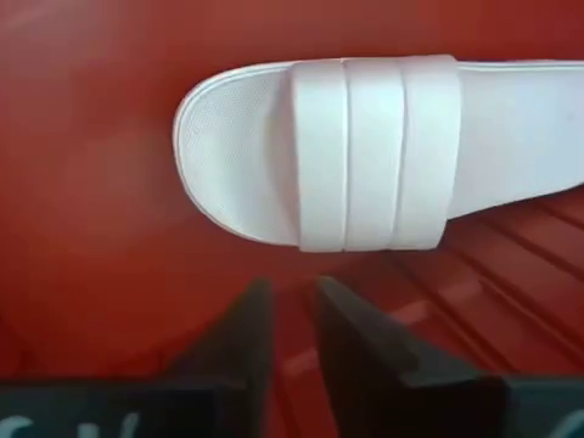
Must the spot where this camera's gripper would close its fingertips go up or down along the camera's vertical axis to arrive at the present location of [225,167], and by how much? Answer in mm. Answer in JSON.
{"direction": "up", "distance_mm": 44}

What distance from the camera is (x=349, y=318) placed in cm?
7.8

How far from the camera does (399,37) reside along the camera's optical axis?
215 millimetres

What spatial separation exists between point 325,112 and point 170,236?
4.45 inches

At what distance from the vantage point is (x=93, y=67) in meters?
0.17

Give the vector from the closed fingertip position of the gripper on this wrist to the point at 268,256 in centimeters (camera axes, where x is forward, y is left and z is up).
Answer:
(13.3, 1.6, -0.4)

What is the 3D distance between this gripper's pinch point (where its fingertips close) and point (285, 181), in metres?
0.08

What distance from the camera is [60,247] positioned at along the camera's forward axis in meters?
0.20

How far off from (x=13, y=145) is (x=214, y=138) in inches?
3.79

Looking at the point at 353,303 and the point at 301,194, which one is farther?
the point at 301,194

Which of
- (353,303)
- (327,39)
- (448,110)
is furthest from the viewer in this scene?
(327,39)

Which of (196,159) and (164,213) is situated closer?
(196,159)

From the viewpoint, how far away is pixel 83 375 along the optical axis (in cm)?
23.4

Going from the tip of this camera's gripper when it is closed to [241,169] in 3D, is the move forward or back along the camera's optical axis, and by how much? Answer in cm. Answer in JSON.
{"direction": "forward", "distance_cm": 7.4}

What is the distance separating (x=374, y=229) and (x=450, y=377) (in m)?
0.13

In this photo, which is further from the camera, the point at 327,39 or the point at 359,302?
the point at 327,39

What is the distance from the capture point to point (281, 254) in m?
0.24

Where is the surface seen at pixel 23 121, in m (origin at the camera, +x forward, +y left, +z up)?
(0.171, 0.124, 0.046)

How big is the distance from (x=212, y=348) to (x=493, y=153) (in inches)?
7.80

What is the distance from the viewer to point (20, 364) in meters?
0.20

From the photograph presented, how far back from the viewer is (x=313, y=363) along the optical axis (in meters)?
0.21

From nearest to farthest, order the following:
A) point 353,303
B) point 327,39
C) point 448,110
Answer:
point 353,303
point 448,110
point 327,39

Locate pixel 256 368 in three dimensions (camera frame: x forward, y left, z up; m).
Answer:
(0.063, 0.006, -0.024)

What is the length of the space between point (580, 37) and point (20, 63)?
30.5cm

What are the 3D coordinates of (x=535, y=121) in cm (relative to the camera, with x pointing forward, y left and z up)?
(21.2, -12.5, 5.0)

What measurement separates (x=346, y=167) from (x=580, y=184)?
0.16m

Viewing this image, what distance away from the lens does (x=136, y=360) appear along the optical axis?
240 mm
